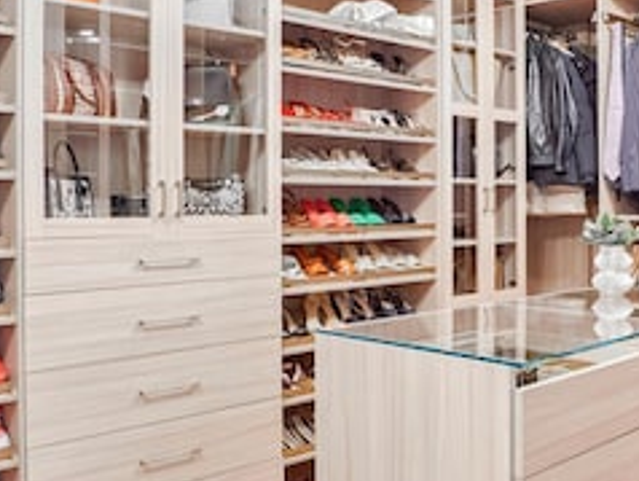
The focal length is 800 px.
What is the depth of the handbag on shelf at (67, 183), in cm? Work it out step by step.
Edge pixels: (65, 138), (64, 218)
True size: about 23.5 cm
Apparent size = sqrt((65 - 64)^2 + (218 - 138)^2) = 80 px
Distance = focal length * true size / apparent size = 800 * 23.5 / 80 = 235.0 cm
